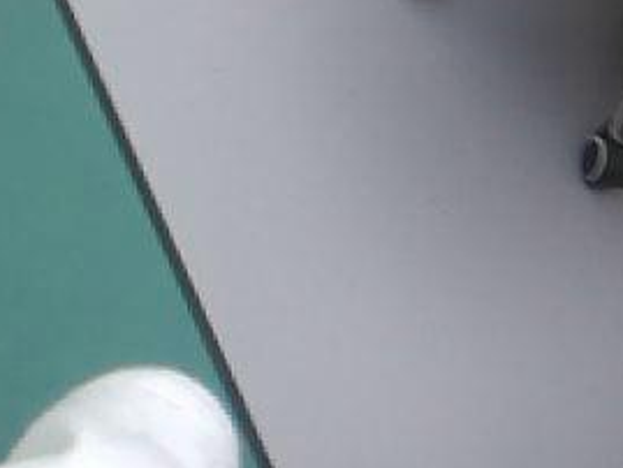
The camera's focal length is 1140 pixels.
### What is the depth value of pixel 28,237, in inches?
It's about 7.9 in away.

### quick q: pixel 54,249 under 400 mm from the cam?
Yep.

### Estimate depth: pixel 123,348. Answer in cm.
Estimated at 20.0 cm.

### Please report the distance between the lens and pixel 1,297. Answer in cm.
Pixel 1,297 sits about 19.7 cm away.

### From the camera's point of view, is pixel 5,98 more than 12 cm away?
Yep.

